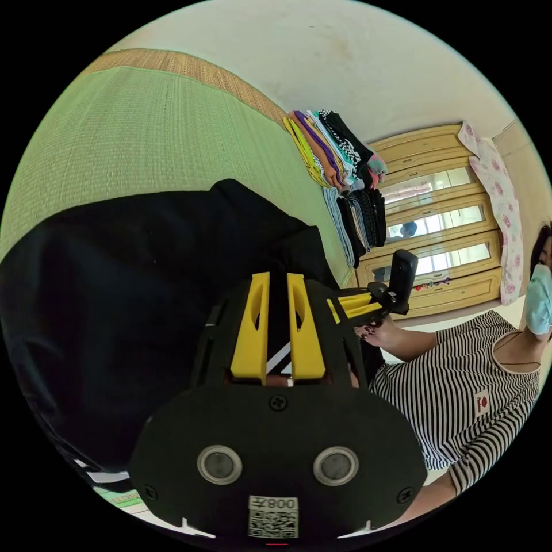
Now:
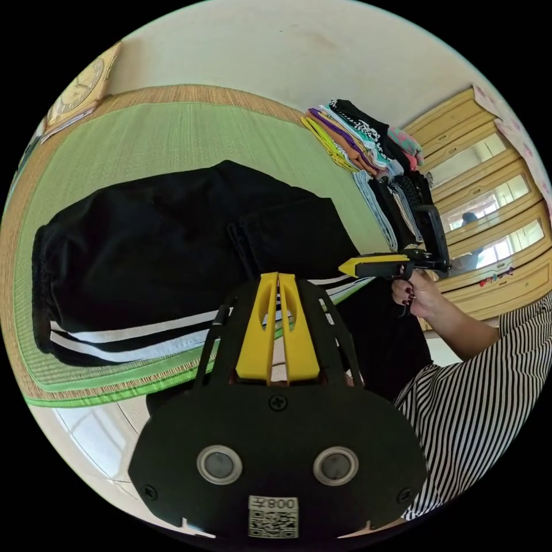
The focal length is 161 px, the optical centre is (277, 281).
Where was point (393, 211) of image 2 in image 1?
[353, 230]
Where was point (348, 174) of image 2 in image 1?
[319, 189]
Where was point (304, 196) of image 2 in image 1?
[298, 229]
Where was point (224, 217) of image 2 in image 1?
[239, 266]
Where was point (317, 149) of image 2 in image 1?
[298, 159]
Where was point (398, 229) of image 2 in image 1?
[356, 247]
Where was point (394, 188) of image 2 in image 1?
[352, 202]
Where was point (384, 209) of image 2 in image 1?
[347, 228]
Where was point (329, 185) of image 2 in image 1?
[308, 205]
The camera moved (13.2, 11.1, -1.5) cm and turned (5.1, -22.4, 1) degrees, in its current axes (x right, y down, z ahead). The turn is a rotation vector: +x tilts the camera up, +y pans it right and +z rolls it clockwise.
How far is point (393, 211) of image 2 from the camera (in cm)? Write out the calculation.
Same point in image 1: (353, 230)
Lens distortion: too large to triangulate
Depth ≈ 62.1 cm
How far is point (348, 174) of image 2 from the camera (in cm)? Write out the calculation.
Same point in image 1: (319, 189)
Lens distortion: too large to triangulate
Depth ≈ 65.9 cm
